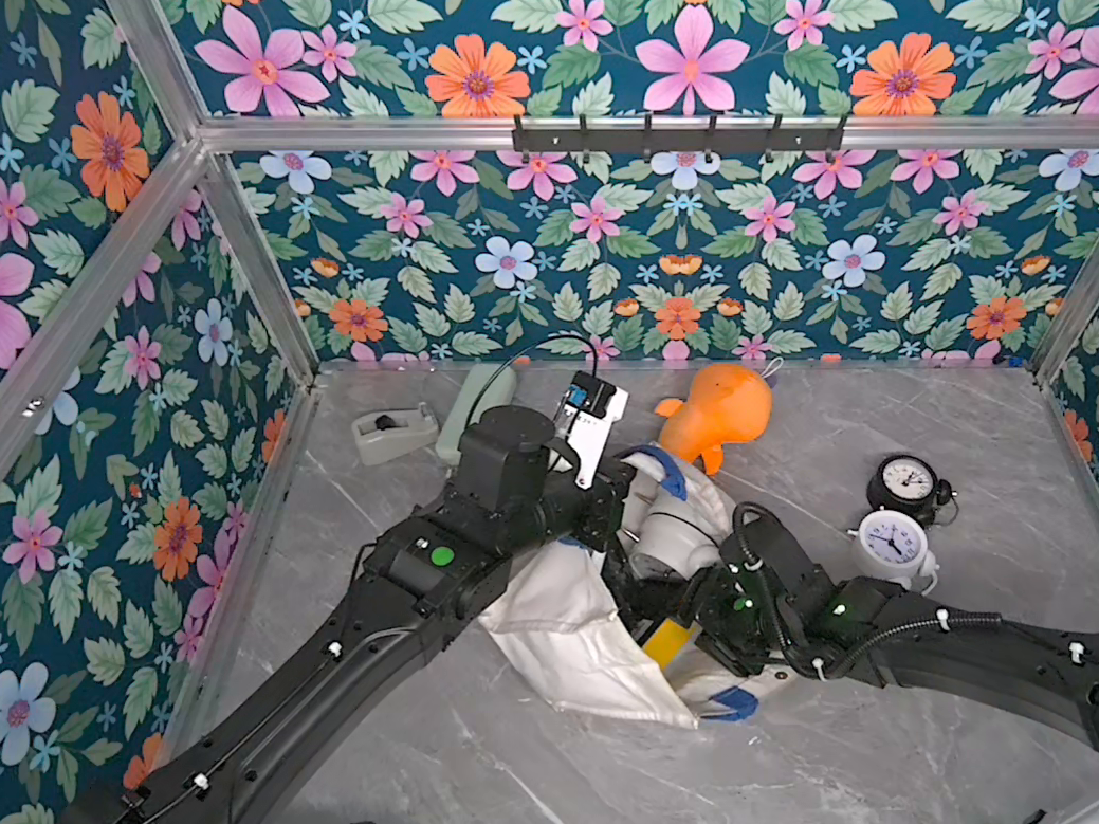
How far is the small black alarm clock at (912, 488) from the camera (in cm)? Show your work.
Opposite edges: (871, 478), (954, 499)
Real size ≈ 12.0 cm
Size in the image = √((954 - 871)² + (499 - 478)²) = 86 px
Focal length ≈ 770 px
Depth = focal length × real size / size in the image = 770 × 12.0 / 86 = 107.4 cm
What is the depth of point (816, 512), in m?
1.058
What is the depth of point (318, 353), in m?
1.266
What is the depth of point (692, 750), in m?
0.867
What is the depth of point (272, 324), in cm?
117.3
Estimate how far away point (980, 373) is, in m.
1.229
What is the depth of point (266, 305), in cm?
114.5
